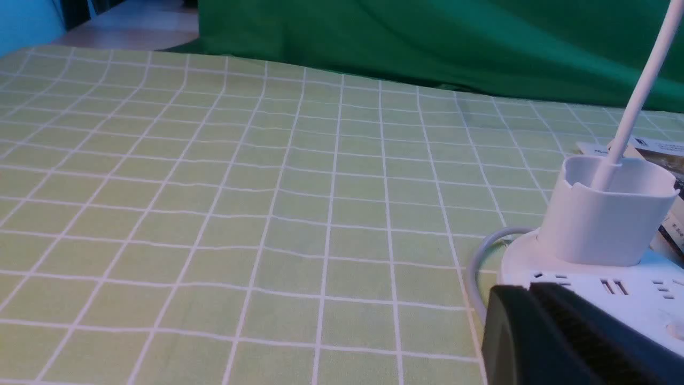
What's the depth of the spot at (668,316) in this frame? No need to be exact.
0.28 m.

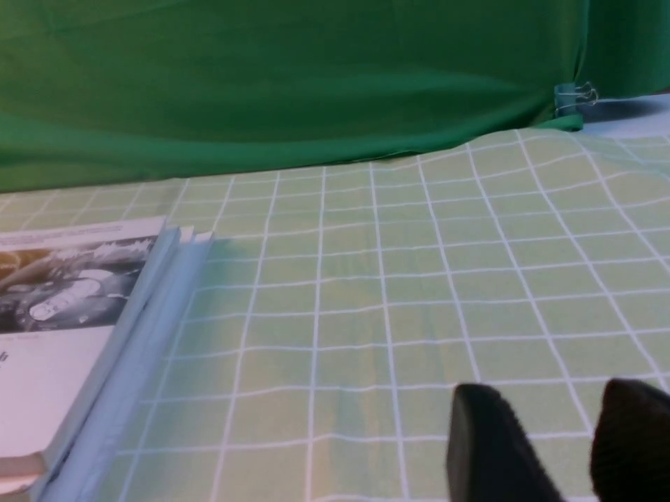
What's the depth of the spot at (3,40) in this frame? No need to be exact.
0.58 m.

